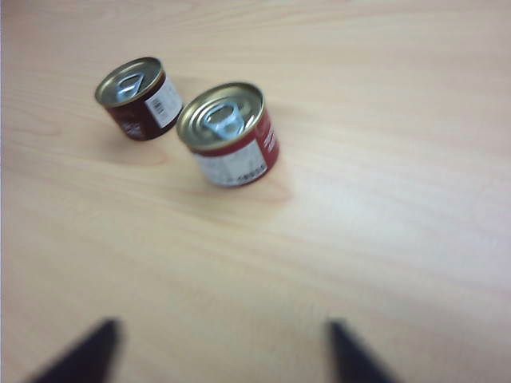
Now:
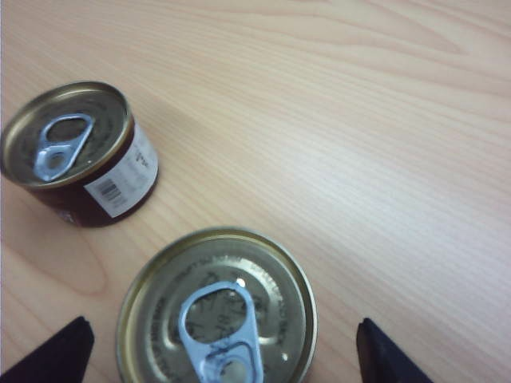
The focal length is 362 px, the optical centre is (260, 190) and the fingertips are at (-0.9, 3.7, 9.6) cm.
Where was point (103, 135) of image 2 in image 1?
[149, 78]
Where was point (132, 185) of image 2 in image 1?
[169, 105]
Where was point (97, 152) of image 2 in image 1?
[148, 84]
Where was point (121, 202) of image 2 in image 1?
[165, 116]
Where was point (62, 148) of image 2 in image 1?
[130, 88]
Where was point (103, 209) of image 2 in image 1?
[155, 120]
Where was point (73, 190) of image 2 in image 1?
[140, 105]
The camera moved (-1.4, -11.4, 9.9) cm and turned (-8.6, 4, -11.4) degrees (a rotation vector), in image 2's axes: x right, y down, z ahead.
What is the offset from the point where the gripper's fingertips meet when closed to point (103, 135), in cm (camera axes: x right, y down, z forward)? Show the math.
Match in image 1: (149, 78)
Lens distortion: small
With the camera's turn undone = (149, 78) rotated by (8.6, -4, 11.4) degrees = (145, -13)
Shift in y = -13 - 135 = -148 px
Pixels from centre = -13 - 190 = -203 px
Depth = (focal length · move down - pixels from centre · move ahead) / shift = (362 · (-11.4) - (-203) · 9.9) / (-148) = (-4126.8 - (-2009.7)) / (-148) = -2117.1 / (-148) = 14.3 cm
Right of the camera = (x - centre x) · depth / focal length = (103 - 260) · 14.3 / 362 = -6.2 cm
Down from the camera = (y - centre y) · depth / focal length = (135 - 190) · 14.3 / 362 = -2.2 cm
Offset = (right, down, depth) - fingertips = (-6.2, -2.2, 14.3) - (-0.9, 3.7, 9.6) = (-5.3, -5.9, 4.7) cm
Between the fingers? no
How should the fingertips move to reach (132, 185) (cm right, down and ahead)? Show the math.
Match in image 1: (169, 105)
Lens distortion: small
With the camera's turn undone = (169, 105) rotated by (8.6, -4, 11.4) degrees = (162, 23)
Shift in y = 23 - 185 = -162 px
Pixels from centre = 23 - 190 = -167 px
Depth = (focal length · move down - pixels from centre · move ahead) / shift = (362 · (-11.4) - (-167) · 9.9) / (-162) = (-4126.8 - (-1653.3)) / (-162) = -2473.5 / (-162) = 15.3 cm
Right of the camera = (x - centre x) · depth / focal length = (132 - 260) · 15.3 / 362 = -5.4 cm
Down from the camera = (y - centre y) · depth / focal length = (185 - 190) · 15.3 / 362 = -0.2 cm
Offset = (right, down, depth) - fingertips = (-5.4, -0.2, 15.3) - (-0.9, 3.7, 9.6) = (-4.5, -3.9, 5.7) cm
Between the fingers? no
